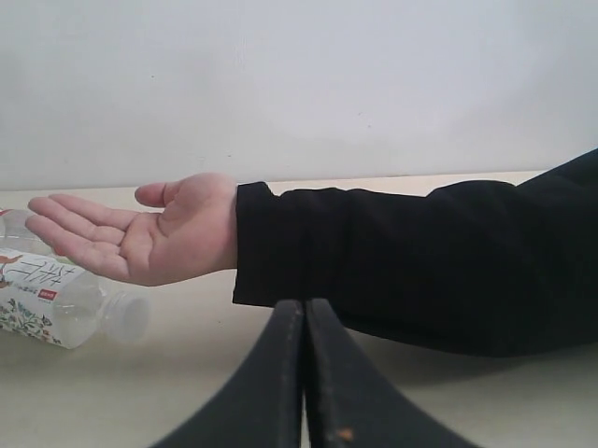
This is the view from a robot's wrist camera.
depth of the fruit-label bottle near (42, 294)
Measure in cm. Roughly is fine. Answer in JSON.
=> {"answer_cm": 39}
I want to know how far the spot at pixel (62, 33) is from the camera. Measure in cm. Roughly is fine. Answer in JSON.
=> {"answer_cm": 63}
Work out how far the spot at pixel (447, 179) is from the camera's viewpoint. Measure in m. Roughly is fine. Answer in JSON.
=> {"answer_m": 0.69}
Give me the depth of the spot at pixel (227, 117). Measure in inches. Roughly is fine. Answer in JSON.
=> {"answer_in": 26}
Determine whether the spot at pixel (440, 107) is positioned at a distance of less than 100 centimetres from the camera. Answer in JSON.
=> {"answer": true}
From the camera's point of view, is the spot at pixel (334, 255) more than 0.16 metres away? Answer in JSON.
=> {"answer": true}
